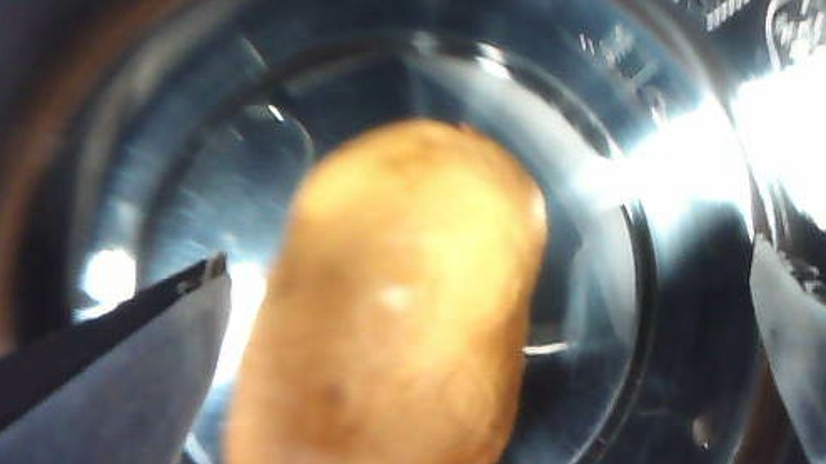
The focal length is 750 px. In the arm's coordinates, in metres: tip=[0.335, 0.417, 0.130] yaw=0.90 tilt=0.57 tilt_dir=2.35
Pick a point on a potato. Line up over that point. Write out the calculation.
Potato: pixel (389, 316)
Going straight down, the gripper lands at: (493, 274)
Error right in the picture: about -0.019 m
Error up in the picture: about -0.008 m
Picture right, in the arm's axes = (cos(yaw), sin(yaw)) = (cos(0.90), sin(0.90)) = (0.622, 0.783)
Picture up, in the arm's axes = (-sin(yaw), cos(yaw)) = (-0.783, 0.622)
Move = error right * picture right + error up * picture up = -0.019 * (0.622, 0.783) + (-0.008) * (-0.783, 0.622) = (-0.006, -0.020) m
Goal = tip + move = (0.335, 0.417) + (-0.006, -0.020) = (0.329, 0.397) m
Distance to move = sqrt((-0.006)^2 + (-0.020)^2) = 0.021 m
Lined up already (within 0.02 m)? 0.021 >= 0.02, so no
